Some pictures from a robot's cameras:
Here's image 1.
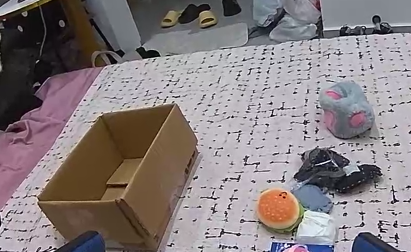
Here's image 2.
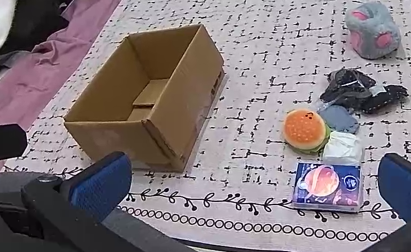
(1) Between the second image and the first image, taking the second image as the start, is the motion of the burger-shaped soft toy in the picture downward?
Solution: Yes.
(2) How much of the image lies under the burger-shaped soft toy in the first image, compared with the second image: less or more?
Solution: Less.
